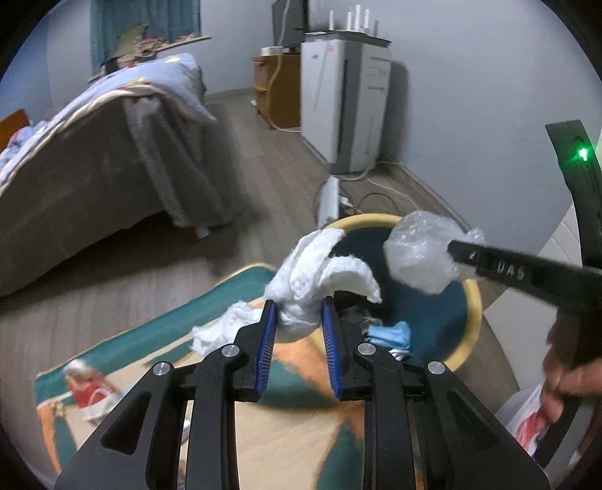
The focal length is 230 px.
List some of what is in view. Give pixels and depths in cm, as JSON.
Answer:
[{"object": "bin", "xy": [472, 301], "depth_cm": 24.7}]

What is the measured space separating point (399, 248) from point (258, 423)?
0.21 m

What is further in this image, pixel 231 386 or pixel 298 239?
pixel 298 239

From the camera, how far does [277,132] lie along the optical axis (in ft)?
4.23

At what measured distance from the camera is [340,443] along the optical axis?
166 mm

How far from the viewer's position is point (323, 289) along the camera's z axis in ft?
0.38

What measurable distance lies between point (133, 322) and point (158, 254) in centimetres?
23.5

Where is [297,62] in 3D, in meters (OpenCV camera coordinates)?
(-0.023, -1.068, 1.013)

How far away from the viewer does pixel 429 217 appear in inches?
7.26

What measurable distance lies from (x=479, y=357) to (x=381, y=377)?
1.987 feet

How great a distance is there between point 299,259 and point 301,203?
2.236 feet

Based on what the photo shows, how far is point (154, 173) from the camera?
417mm

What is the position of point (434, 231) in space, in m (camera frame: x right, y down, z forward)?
(0.114, -0.015, 0.176)

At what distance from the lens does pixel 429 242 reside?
0.17 m

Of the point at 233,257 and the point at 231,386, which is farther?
the point at 233,257

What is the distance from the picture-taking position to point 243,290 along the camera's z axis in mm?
284

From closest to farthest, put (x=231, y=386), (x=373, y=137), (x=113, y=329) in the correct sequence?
(x=231, y=386) < (x=113, y=329) < (x=373, y=137)

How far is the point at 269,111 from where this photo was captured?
1.22 m
